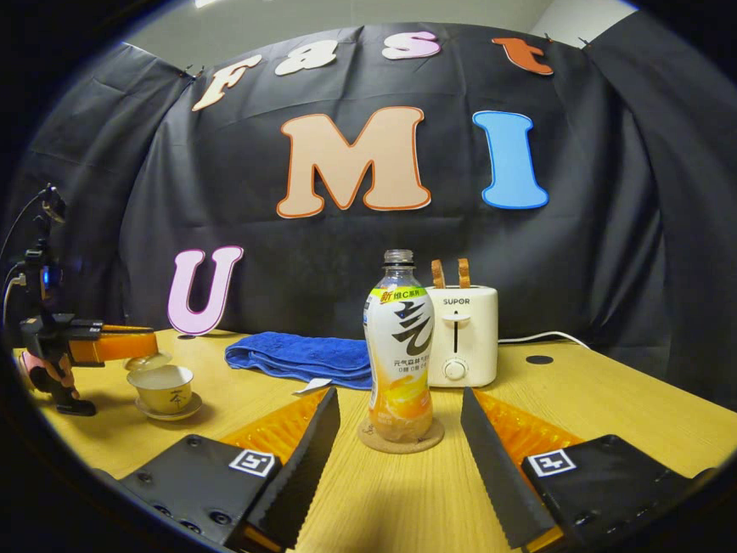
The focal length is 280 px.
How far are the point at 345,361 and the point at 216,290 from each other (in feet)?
1.62

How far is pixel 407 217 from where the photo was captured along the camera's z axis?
669 millimetres

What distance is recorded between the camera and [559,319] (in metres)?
0.52

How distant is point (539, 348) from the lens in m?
0.48

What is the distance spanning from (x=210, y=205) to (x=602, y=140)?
4.406ft

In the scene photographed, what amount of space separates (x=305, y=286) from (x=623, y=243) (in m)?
0.89

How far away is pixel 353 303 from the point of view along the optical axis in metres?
0.70

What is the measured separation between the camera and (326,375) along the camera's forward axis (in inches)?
15.38

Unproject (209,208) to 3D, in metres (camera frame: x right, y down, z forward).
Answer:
(-0.547, -0.254, 0.782)

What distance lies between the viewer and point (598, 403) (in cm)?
21.4

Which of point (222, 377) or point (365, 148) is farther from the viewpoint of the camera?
point (365, 148)

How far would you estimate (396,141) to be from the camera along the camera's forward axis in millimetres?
665

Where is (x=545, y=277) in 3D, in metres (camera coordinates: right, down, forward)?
(0.418, 0.003, 0.546)

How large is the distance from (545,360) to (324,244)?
1.978 ft

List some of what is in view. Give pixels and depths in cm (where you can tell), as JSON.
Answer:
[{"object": "white toaster", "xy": [462, 335], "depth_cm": 33.8}, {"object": "round cork coaster", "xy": [402, 441], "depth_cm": 22.0}, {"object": "water bottle", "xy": [400, 348]}, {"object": "open teacup", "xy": [163, 386]}, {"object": "folded blue towel", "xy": [299, 357], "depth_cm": 45.2}]

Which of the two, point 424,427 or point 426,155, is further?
point 426,155

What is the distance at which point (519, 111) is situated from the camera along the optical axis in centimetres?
61.9
